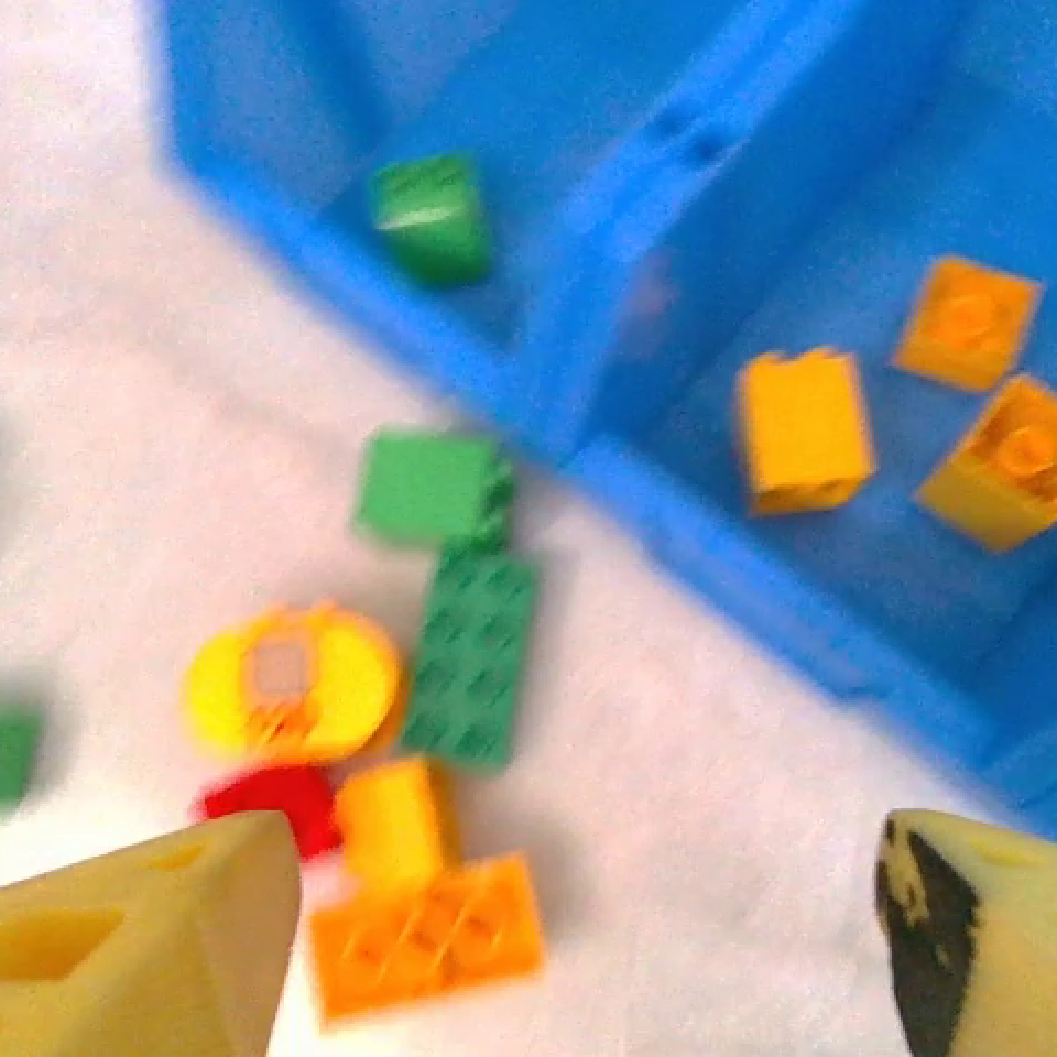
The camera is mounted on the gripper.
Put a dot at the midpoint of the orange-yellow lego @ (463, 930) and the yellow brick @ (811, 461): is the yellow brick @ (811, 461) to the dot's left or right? right
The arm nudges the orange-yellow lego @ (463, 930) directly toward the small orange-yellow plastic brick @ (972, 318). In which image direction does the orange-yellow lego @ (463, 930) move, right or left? right
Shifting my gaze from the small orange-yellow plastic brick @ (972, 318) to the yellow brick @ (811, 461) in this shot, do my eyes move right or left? left
